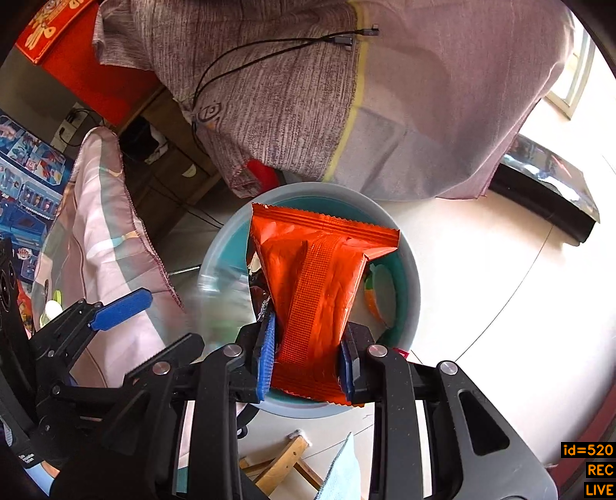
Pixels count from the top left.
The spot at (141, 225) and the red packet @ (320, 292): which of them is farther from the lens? The spot at (141, 225)
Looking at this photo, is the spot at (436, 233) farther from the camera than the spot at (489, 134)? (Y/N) Y
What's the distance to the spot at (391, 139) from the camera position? 0.282 m
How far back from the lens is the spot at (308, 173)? 0.295 m
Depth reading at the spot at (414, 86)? 0.238 m
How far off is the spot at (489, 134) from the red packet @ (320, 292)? 0.311 m
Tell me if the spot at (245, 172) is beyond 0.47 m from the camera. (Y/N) N
